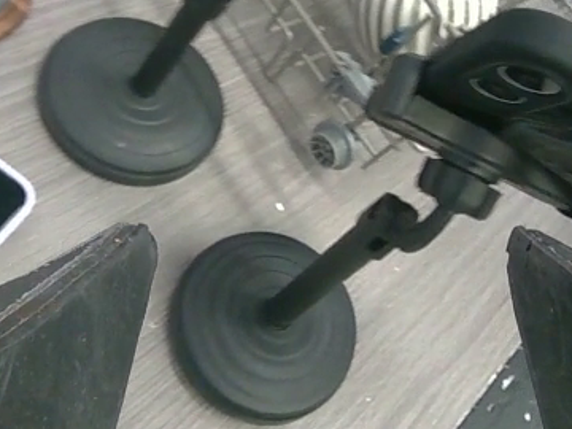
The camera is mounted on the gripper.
1. I want to know how far the surface at x=262, y=53 is from the camera. Answer in a sentence.
The distance from the camera to the surface at x=262, y=53 is 45.6 centimetres.
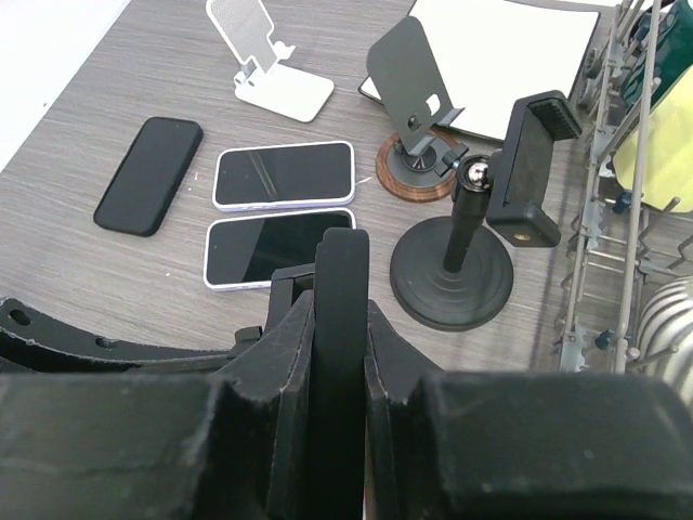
2. I want to know how far the surface at x=170, y=195 is from the camera. Answer in a sentence.
The distance from the camera to the surface at x=170, y=195 is 45.8 centimetres.
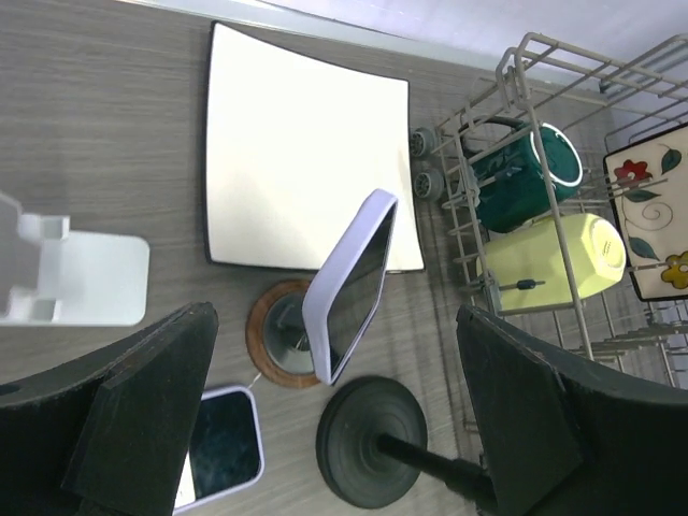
3. I want to know how far the surface at x=83, y=387 is from the camera. Answer in a sentence.
The distance from the camera to the surface at x=83, y=387 is 7.4 centimetres.
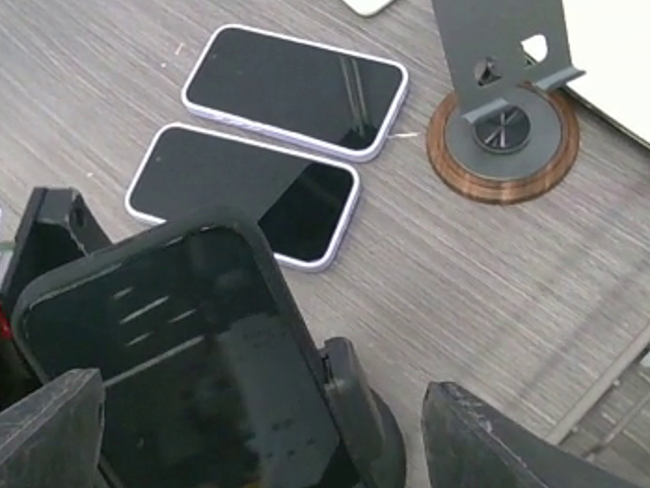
4. I want to know how far the surface at x=43, y=15 is from the camera. Answer in a sentence.
The distance from the camera to the surface at x=43, y=15 is 59.2 centimetres.
